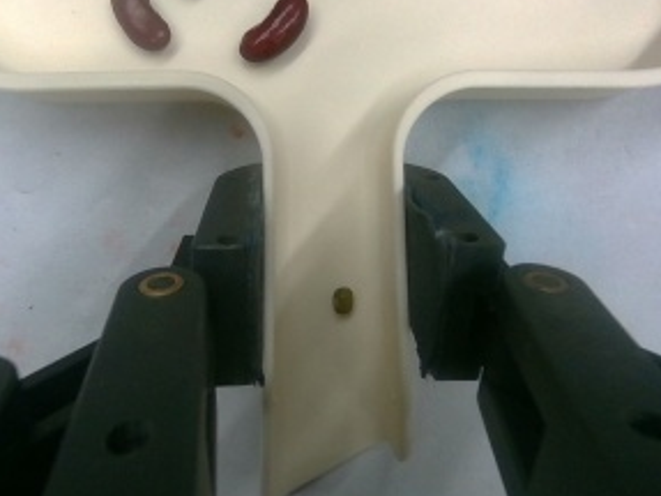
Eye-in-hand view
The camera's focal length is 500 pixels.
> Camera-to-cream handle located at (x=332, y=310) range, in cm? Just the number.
10.2
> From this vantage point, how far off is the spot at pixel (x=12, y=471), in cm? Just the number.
5.2
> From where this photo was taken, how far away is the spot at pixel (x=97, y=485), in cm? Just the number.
4.3
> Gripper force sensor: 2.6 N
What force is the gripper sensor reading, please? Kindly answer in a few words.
2.6 N
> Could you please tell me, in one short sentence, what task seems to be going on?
The gripper seems to be holding a cream scoop or tray by its narrow channel, perhaps to move or pour out beans.
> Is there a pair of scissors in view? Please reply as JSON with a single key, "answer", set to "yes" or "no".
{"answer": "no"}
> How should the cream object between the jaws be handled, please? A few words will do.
Grip firmly and keep it level.
